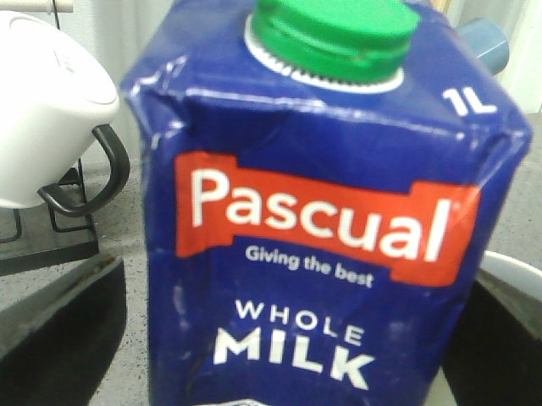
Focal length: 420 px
The distance from the camera to pixel column 278, row 105 is 5.8 cm.
Of pixel column 498, row 272 and pixel column 502, row 376, the more remote from the camera is pixel column 498, row 272.
From where the picture was taken, pixel column 243, row 194 is about 6.5 cm away.
Seen from the camera, pixel column 264, row 68 lies at a depth of 6.2 cm.
For pixel column 241, row 270 versus pixel column 20, row 175, closer to the camera is pixel column 241, row 270.
The vector from pixel column 264, row 68 to pixel column 502, row 376 has a length of 7.0 cm.
